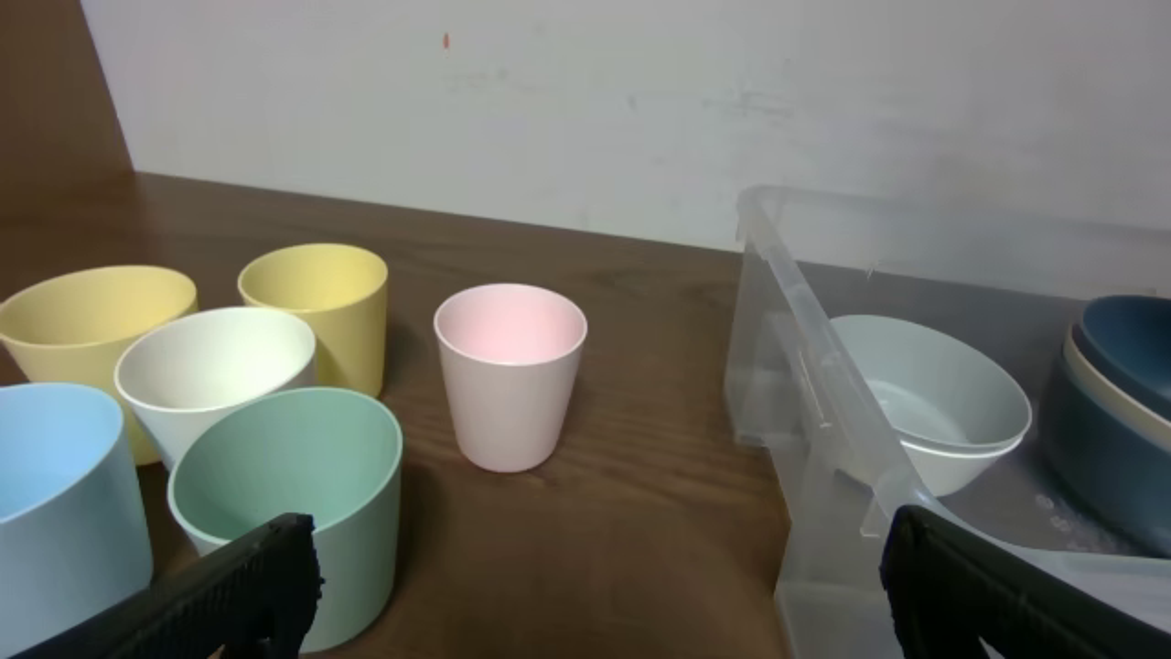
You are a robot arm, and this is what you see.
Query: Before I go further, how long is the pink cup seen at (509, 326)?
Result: about 10.3 centimeters
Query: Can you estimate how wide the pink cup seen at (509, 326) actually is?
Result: about 6.3 centimeters
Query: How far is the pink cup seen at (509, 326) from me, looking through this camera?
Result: about 34.2 centimeters
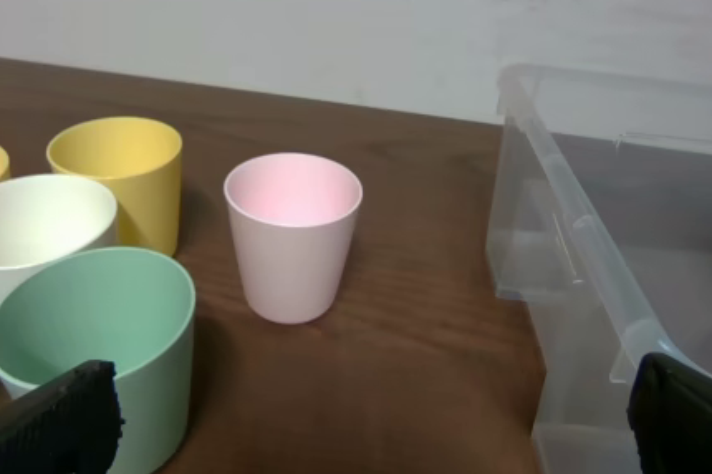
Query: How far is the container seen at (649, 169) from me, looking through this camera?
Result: about 38.9 centimeters
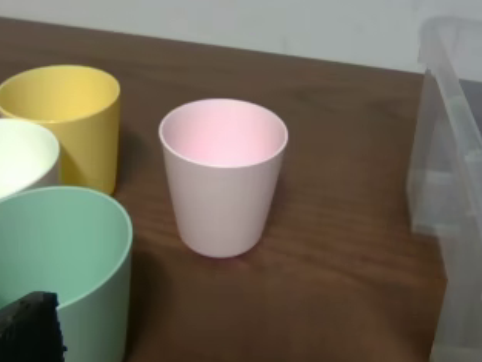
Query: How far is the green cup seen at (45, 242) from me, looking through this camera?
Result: about 25.4 centimeters
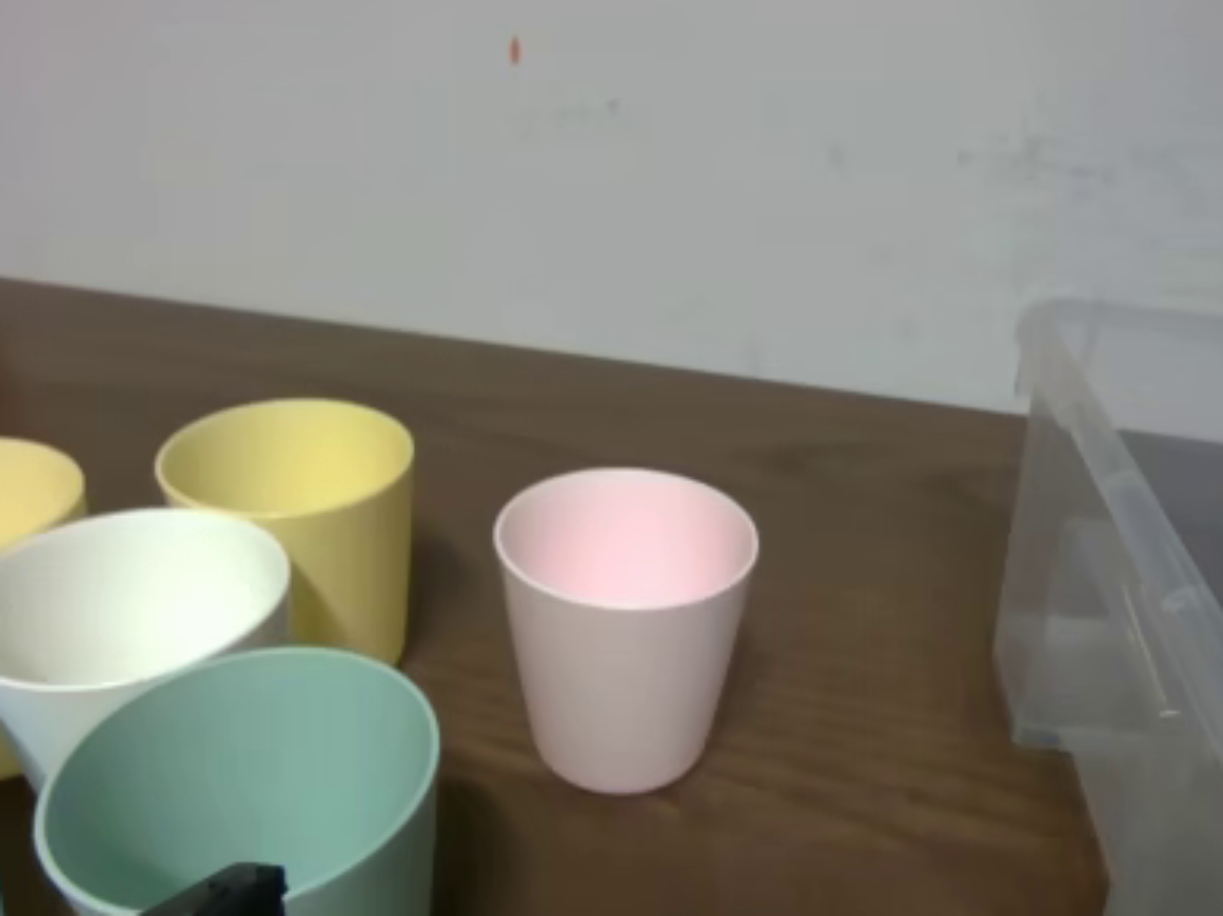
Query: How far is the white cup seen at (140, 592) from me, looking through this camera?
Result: about 29.1 centimeters
